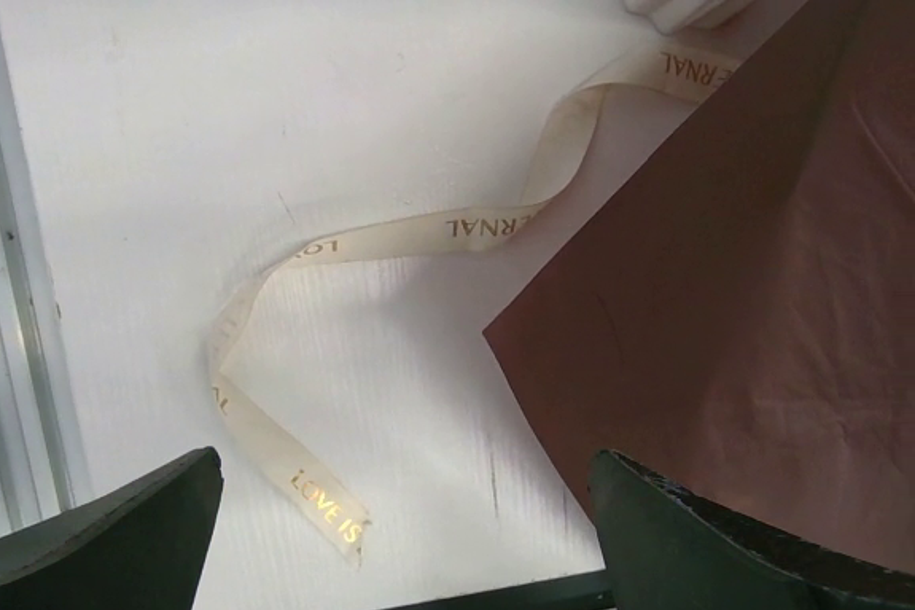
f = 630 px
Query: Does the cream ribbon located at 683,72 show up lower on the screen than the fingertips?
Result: no
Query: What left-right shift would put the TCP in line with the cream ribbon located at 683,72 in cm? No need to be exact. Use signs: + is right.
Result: 14
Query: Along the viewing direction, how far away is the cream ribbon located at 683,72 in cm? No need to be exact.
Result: 32
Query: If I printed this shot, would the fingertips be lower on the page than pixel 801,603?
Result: no
